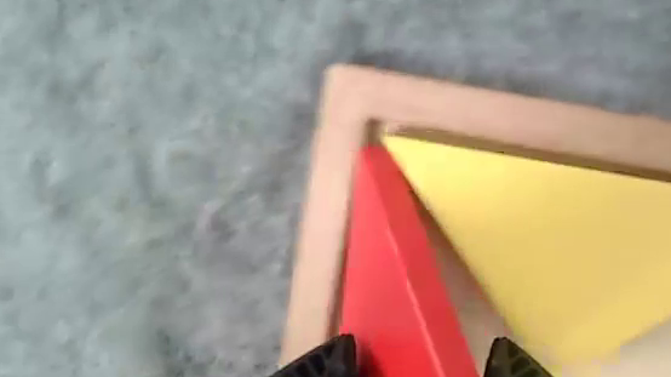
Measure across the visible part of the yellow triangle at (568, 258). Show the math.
True span ≈ 4.4 cm
Edge pixels: (551, 360), (584, 169)
Span in the image = √((584 - 551)² + (360 - 169)²) = 194 px
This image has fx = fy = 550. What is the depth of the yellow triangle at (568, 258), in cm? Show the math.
Distance from the camera = focal length · true span / span in the image = 550 · 4.4 / 194 = 12.5 cm
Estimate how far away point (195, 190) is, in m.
0.145
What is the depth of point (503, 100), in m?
0.120
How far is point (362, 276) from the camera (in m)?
0.130
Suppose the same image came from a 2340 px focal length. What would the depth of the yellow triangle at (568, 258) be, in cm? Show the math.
Distance from the camera = focal length · true span / span in the image = 2340 · 4.4 / 194 = 53.1 cm
